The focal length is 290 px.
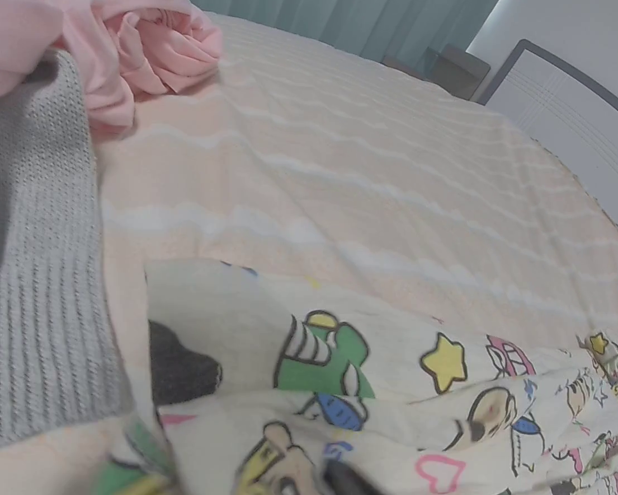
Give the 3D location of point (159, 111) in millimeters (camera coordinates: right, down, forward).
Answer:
(-103, -105, 192)

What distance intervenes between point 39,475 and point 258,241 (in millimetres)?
121

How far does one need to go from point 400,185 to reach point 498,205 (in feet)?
0.750

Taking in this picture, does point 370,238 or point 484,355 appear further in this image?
point 370,238

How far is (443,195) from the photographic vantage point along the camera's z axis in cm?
29.0

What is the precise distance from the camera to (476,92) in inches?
49.88

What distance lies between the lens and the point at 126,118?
15.1 centimetres

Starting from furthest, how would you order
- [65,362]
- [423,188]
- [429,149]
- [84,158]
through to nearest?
1. [429,149]
2. [423,188]
3. [84,158]
4. [65,362]

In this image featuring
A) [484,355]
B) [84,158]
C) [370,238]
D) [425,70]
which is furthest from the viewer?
[425,70]

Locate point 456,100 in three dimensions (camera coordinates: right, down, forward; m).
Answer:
(0.451, -0.457, 0.835)

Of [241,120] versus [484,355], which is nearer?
[484,355]

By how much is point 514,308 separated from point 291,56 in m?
0.551

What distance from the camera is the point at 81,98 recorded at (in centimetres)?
9.7

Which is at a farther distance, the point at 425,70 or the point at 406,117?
the point at 425,70

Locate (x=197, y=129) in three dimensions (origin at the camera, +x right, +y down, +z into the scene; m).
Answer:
(-0.072, -0.083, 0.188)

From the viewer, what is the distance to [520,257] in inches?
11.63

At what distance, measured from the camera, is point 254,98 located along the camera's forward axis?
0.888ft

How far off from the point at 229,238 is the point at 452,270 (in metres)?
0.152

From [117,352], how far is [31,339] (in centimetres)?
3.0

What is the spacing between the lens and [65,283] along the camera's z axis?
81 mm

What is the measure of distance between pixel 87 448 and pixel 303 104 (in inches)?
13.26

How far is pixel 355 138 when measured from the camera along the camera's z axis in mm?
290

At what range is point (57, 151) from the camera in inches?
3.87
